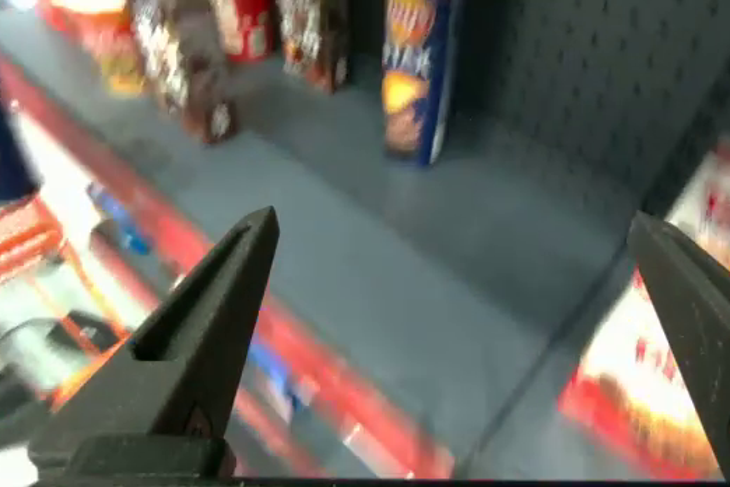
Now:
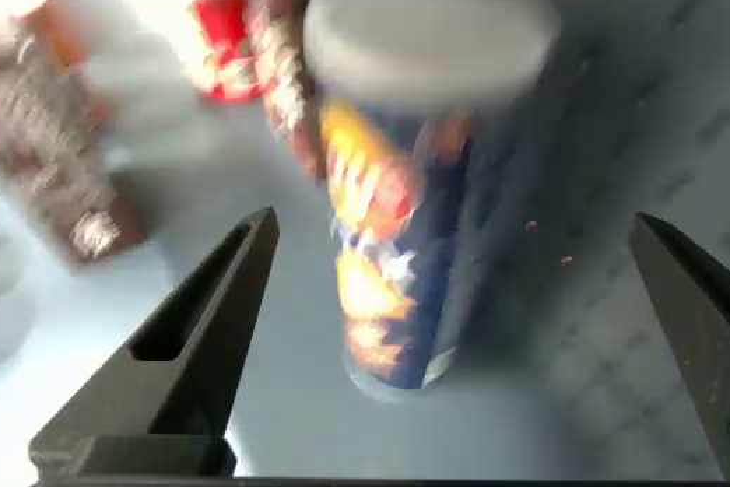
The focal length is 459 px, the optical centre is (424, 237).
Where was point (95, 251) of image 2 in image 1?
[219, 135]
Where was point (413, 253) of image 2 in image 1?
[431, 48]
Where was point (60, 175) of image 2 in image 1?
[213, 76]
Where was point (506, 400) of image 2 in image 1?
[475, 164]
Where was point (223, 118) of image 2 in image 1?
[249, 66]
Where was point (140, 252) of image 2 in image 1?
[241, 136]
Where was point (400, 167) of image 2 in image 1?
[426, 2]
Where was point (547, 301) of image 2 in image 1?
[484, 100]
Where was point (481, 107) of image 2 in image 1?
out of view
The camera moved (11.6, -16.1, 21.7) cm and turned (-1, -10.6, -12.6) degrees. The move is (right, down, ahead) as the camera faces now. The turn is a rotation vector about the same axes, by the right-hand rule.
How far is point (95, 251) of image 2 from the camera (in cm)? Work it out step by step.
Match in image 1: (219, 135)
Lens distortion: small
With the camera's turn undone = (219, 135) rotated by (1, 10.6, 12.6) degrees = (339, 102)
Parallax in x = 339 - 95 = 244 px
Pixels from centre = 339 - 424 = -85 px
Depth = (focal length * move right - pixels from centre * move ahead) / parallax = (459 * 11.6 - (-85) * 21.7) / 244 = (5324.4 - (-1844.5)) / 244 = 7168.9 / 244 = 29.4 cm
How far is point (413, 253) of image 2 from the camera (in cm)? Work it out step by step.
Match in image 1: (431, 48)
Lens distortion: small
With the camera's turn undone = (431, 48) rotated by (1, 10.6, 12.6) degrees = (561, 49)
Parallax in y = 49 - 253 = -204 px
Pixels from centre = 49 - 237 = -188 px
Depth = (focal length * move down - pixels from centre * move ahead) / parallax = (459 * (-16.1) - (-188) * 21.7) / (-204) = (-7389.9 - (-4079.6)) / (-204) = -3310.3 / (-204) = 16.2 cm
